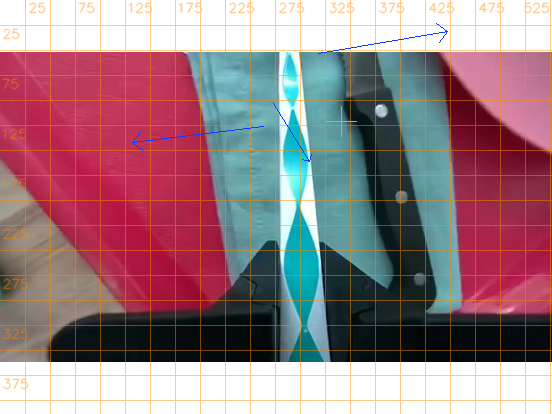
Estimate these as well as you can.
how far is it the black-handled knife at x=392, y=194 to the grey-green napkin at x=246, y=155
7 centimetres

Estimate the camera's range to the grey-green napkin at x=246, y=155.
12 centimetres

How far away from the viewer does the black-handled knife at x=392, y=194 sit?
13 centimetres

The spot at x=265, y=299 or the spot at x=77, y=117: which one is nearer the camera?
the spot at x=265, y=299

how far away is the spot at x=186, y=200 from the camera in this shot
13 centimetres

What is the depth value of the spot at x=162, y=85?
12 centimetres

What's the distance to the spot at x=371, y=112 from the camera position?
13 centimetres

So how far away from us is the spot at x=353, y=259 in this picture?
13 centimetres

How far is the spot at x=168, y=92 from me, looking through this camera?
12 centimetres

